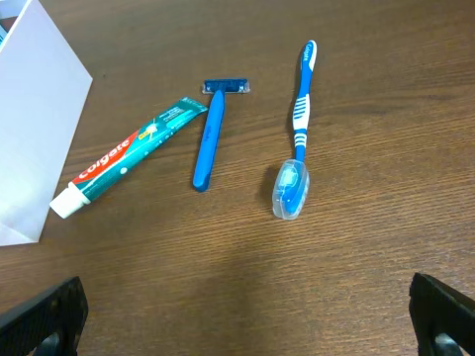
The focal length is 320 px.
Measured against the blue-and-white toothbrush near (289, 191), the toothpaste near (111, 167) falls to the left in the image.
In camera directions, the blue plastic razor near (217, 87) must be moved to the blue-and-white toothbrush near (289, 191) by 5.2 cm to the right, 9.1 cm down and 8.8 cm back.
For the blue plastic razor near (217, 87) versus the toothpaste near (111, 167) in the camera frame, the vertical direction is up.
